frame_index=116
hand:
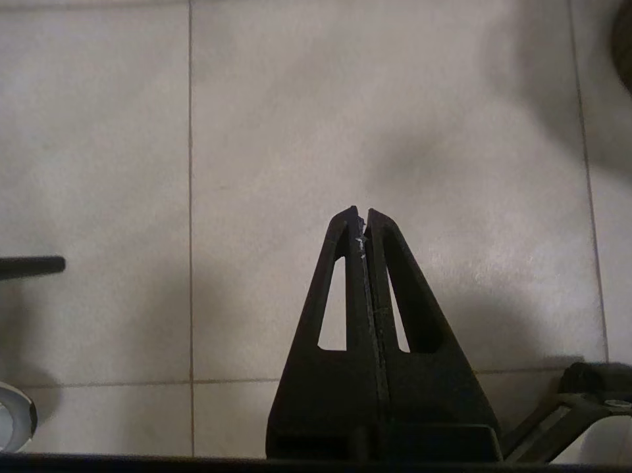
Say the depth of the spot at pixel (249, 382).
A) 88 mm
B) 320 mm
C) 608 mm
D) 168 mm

C) 608 mm

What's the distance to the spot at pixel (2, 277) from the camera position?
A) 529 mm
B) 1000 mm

A) 529 mm

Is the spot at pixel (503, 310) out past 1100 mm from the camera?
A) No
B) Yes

A) No

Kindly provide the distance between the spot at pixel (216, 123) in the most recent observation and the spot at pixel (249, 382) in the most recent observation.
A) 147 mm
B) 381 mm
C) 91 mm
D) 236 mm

B) 381 mm

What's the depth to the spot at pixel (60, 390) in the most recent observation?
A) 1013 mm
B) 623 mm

B) 623 mm

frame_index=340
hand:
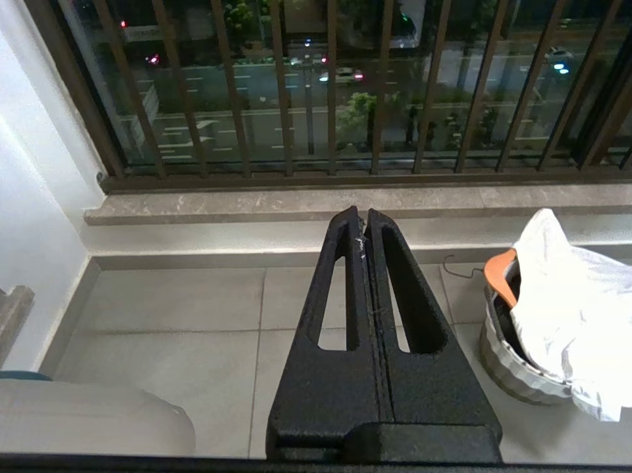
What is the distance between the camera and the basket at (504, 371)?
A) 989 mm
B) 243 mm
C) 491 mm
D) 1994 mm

A) 989 mm

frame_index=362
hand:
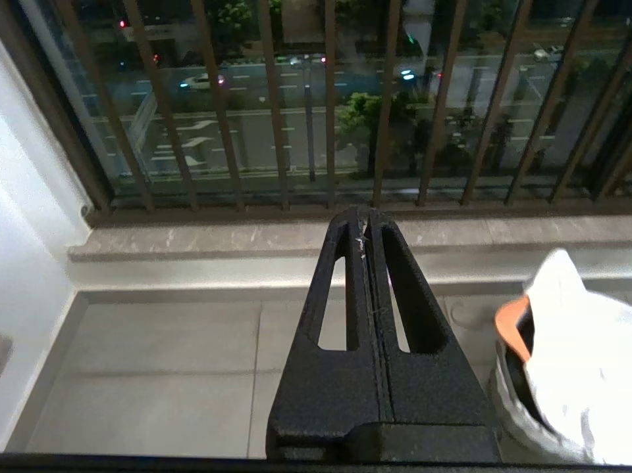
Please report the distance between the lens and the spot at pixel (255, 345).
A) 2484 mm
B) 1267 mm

B) 1267 mm

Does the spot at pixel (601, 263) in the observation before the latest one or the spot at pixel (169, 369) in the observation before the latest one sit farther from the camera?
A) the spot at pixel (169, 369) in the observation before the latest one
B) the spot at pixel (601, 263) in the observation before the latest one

A) the spot at pixel (169, 369) in the observation before the latest one

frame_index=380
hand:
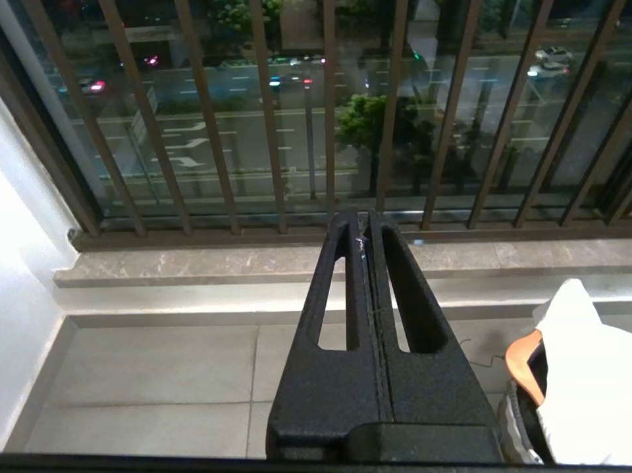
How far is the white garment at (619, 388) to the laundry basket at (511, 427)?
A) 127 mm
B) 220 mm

B) 220 mm

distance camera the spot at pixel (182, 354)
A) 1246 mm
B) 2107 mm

A) 1246 mm

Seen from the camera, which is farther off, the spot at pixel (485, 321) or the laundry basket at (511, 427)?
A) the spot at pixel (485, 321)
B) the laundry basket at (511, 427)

A) the spot at pixel (485, 321)

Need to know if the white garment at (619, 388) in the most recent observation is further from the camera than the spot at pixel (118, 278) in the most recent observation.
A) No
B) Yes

A) No

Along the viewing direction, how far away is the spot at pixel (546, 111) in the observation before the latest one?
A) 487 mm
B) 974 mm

B) 974 mm

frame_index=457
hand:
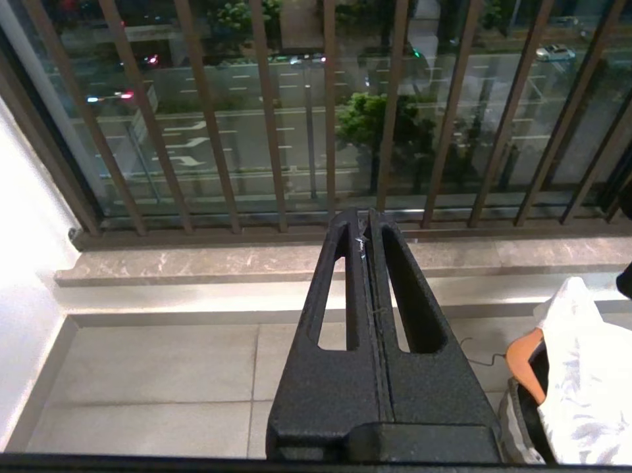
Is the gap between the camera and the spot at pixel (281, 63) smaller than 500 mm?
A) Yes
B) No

B) No

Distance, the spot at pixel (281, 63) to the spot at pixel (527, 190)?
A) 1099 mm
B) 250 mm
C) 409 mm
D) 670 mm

D) 670 mm

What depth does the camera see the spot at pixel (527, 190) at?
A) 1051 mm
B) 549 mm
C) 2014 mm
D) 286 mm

A) 1051 mm

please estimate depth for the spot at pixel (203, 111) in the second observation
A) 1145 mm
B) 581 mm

A) 1145 mm

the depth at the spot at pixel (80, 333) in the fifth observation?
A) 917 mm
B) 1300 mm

B) 1300 mm

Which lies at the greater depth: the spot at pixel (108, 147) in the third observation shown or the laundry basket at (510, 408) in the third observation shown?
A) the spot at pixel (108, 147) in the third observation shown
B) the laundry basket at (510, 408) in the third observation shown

A) the spot at pixel (108, 147) in the third observation shown

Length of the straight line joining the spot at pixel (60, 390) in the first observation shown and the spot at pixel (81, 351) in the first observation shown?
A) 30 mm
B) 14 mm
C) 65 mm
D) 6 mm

C) 65 mm

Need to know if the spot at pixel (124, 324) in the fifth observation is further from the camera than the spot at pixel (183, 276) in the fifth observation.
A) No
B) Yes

B) Yes

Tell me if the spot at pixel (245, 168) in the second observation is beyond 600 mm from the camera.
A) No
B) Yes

B) Yes

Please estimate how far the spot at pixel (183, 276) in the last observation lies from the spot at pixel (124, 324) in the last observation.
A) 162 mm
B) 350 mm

B) 350 mm

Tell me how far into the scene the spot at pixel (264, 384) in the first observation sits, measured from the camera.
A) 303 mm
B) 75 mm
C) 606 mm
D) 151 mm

C) 606 mm

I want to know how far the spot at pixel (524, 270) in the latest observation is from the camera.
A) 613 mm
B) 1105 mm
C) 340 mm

B) 1105 mm

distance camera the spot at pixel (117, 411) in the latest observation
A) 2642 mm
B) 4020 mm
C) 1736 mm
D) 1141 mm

D) 1141 mm

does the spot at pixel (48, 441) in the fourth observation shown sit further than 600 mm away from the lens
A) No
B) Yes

B) Yes

